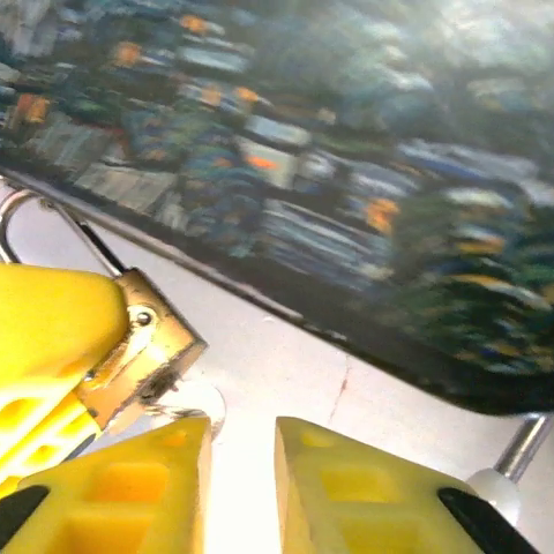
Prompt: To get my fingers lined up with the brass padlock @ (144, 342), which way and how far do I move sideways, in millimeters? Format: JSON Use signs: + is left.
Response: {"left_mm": 22}

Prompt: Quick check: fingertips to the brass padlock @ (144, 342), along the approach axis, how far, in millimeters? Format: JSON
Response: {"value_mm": 15}

